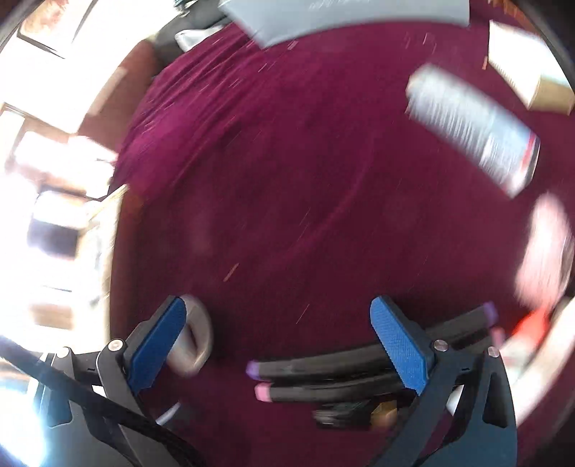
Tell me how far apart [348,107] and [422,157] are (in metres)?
0.071

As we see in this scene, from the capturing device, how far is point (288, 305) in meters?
0.136

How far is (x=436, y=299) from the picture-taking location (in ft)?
0.307

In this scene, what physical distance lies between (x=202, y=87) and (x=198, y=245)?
0.846 ft

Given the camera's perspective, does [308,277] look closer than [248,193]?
Yes

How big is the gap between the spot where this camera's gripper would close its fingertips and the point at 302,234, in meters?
0.043

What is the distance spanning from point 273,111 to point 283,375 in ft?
0.690

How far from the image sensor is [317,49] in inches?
7.04

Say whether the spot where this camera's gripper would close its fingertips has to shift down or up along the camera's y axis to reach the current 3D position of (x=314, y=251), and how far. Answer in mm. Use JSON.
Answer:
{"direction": "up", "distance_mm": 27}

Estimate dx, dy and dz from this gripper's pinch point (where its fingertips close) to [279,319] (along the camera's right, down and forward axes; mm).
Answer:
(1, 17, 8)

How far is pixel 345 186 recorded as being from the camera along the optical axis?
135 millimetres

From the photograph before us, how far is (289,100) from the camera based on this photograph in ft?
0.582

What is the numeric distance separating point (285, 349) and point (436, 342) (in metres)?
0.093

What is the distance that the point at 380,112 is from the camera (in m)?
0.132

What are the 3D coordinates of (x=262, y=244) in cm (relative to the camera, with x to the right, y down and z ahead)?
(-1.0, 0.5, 15.6)

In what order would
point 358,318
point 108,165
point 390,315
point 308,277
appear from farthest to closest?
point 108,165 > point 308,277 > point 358,318 > point 390,315

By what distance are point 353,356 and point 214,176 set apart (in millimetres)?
184

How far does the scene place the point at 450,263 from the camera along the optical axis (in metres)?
0.094

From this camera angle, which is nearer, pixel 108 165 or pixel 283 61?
pixel 283 61

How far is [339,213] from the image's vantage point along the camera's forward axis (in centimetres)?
13.3

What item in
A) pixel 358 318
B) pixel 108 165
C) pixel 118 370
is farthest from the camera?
pixel 108 165

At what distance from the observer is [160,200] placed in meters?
0.244

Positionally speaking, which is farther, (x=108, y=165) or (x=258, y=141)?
(x=108, y=165)

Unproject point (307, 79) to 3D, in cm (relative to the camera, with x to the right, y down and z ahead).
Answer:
(3.0, -15.1, 17.4)

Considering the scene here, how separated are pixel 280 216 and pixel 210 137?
0.139 meters

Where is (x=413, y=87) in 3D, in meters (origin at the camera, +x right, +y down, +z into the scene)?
(0.087, -0.095, 0.096)

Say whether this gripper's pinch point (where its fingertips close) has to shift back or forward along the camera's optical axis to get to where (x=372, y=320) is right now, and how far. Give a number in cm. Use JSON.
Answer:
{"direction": "back", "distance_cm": 2.8}
